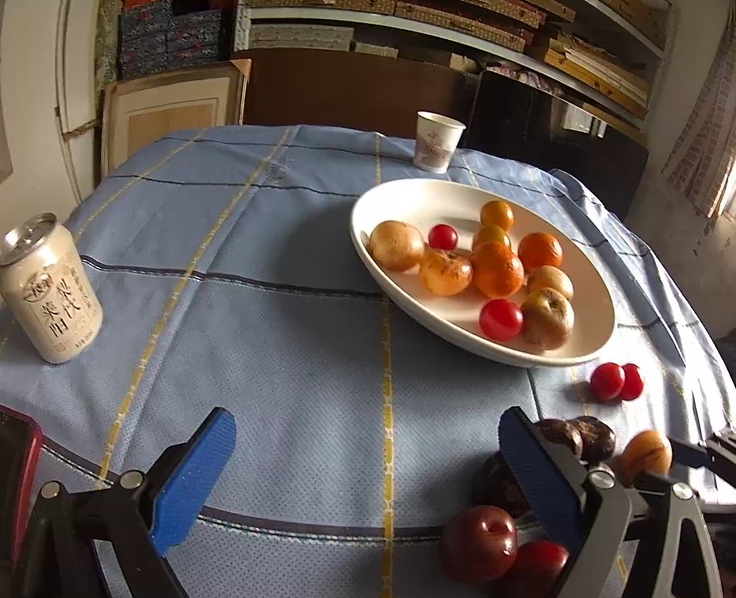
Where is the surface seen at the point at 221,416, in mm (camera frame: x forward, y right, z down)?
(98, -49, 39)

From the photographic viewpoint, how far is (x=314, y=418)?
0.171 m

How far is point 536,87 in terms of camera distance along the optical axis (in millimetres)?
1068

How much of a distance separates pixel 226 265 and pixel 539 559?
0.925ft

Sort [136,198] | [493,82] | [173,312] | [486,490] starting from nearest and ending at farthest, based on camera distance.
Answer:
[486,490] < [173,312] < [136,198] < [493,82]

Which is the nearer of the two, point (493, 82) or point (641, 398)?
point (641, 398)

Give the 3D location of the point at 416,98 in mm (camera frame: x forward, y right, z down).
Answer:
(1082, 183, -764)

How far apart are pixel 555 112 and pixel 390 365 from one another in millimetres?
1357

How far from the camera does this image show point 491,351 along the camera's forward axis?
0.179 meters

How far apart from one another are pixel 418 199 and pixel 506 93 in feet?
3.437

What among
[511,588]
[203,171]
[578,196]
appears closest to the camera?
[511,588]

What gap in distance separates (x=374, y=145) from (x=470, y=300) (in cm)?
37.7

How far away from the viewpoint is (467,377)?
0.680ft

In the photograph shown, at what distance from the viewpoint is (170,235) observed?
26.5 cm

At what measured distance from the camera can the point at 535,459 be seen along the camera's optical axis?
7.9 centimetres

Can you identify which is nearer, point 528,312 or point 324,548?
point 324,548

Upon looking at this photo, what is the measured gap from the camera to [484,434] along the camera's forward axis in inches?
7.01

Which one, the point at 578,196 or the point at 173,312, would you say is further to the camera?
the point at 578,196

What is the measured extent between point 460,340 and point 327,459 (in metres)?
0.102

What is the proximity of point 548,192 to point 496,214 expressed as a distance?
0.324m

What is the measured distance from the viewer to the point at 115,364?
16.7cm

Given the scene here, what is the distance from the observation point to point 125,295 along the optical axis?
0.682ft

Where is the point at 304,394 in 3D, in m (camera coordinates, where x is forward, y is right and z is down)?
(0.181, -0.036, 0.054)
